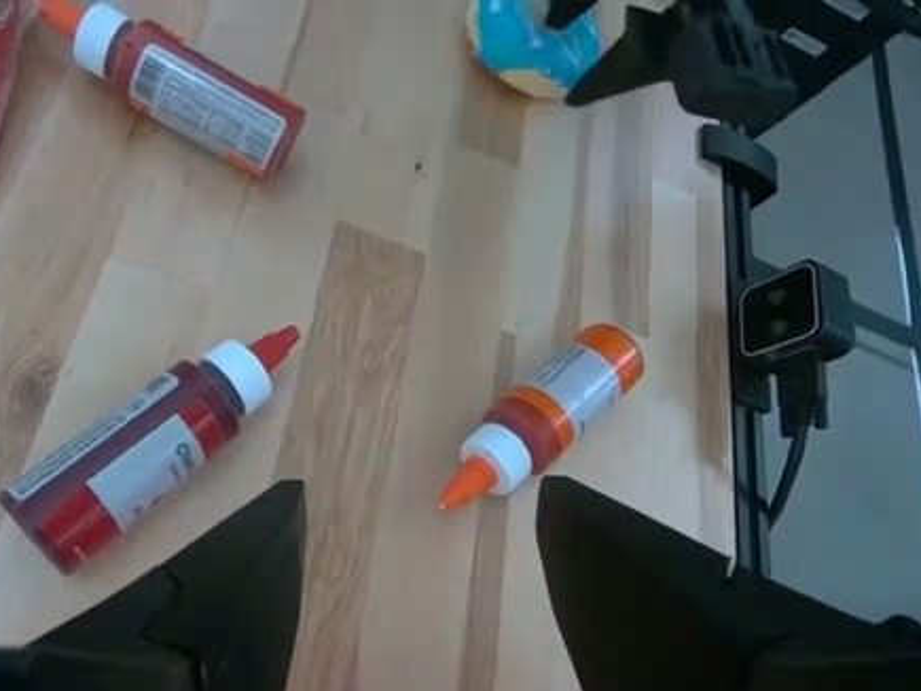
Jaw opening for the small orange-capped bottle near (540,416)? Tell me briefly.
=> Just about 3.3 cm.
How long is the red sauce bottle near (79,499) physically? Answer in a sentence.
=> It comes to about 11.8 cm.
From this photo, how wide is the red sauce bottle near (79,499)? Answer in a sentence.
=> I'd put it at 3.2 cm.
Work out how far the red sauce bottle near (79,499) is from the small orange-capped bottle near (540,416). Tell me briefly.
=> About 17.9 cm.
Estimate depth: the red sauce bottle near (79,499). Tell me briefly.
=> Around 21.4 cm.
